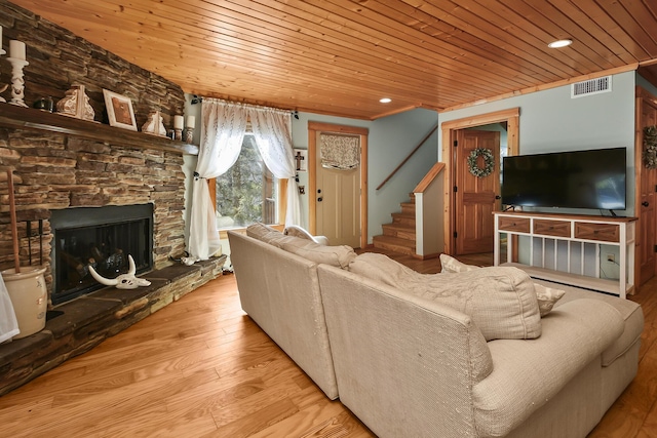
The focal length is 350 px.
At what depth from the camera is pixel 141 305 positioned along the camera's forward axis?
2895 mm

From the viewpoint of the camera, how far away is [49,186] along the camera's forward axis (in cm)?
252

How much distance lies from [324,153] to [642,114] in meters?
3.77

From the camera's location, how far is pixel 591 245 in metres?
3.77

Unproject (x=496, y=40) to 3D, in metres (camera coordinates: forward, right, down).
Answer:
(2.79, 1.36, -1.44)

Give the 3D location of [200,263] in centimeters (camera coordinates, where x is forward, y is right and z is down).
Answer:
(403, -149, 52)

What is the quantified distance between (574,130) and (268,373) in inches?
160

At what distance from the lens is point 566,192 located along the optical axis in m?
3.71

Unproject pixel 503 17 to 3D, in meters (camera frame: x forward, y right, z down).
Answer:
(2.42, 1.23, -1.41)

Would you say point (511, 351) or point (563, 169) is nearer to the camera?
point (511, 351)

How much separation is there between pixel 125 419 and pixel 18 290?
42.4 inches

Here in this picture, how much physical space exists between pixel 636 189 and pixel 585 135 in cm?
74

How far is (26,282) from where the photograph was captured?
2.09 meters

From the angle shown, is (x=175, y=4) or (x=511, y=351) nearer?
(x=511, y=351)

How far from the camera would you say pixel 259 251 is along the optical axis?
2.25 meters

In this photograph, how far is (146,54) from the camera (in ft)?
10.0

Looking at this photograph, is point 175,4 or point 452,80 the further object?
point 452,80

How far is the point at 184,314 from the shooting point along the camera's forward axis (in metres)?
3.06

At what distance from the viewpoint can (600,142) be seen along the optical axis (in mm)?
3658

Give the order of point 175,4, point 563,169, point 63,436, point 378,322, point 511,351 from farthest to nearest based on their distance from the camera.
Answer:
point 563,169 → point 175,4 → point 63,436 → point 378,322 → point 511,351

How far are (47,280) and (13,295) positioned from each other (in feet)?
1.68

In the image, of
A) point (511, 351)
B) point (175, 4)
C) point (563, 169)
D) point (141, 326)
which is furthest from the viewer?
point (563, 169)

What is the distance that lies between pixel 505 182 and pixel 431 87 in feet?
4.80
